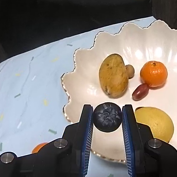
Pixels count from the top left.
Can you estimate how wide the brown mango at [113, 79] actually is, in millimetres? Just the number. 48
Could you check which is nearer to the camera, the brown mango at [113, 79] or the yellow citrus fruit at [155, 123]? yellow citrus fruit
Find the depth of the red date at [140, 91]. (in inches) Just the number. 11.0
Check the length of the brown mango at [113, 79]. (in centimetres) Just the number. 7.4
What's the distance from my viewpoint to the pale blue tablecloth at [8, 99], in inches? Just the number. 12.4
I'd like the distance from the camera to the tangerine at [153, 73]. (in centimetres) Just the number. 28.3
